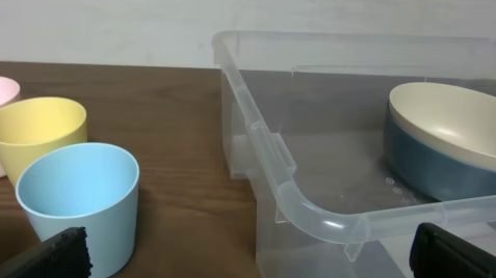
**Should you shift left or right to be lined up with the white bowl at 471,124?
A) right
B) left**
A) right

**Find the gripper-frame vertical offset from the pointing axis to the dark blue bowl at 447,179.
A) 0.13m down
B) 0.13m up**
A) 0.13m down

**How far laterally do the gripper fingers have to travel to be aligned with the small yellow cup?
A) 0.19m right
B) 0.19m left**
B) 0.19m left

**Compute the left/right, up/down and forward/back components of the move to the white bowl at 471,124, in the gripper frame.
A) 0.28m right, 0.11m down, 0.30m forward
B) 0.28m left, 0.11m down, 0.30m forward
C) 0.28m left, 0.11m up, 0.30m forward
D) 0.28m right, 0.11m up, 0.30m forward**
A) 0.28m right, 0.11m down, 0.30m forward

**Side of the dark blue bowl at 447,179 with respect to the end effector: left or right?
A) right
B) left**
A) right

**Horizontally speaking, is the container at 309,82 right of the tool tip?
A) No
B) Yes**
B) Yes

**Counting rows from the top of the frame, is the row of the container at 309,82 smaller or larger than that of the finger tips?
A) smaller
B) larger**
A) smaller

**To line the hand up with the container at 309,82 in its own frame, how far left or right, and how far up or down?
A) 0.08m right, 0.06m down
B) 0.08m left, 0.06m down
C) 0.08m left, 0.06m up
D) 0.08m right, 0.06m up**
A) 0.08m right, 0.06m down

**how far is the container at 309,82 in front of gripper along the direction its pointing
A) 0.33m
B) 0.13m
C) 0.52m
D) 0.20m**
A) 0.33m

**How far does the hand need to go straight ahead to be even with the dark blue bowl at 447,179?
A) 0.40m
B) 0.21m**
B) 0.21m

